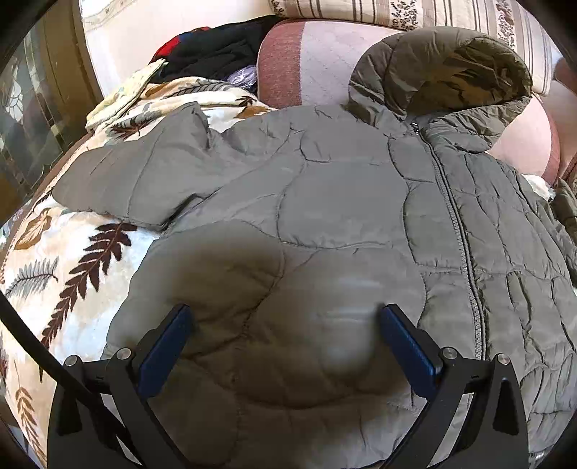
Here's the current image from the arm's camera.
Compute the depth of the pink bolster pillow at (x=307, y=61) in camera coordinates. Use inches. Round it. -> 12 in.
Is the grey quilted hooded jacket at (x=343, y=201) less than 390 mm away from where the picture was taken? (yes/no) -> Yes.
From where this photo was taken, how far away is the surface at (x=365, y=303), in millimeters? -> 118 mm.
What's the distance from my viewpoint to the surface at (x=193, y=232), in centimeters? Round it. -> 15 cm.
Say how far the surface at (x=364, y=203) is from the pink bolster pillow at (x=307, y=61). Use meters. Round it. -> 0.32 m.
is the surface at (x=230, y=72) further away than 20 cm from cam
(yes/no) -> Yes.
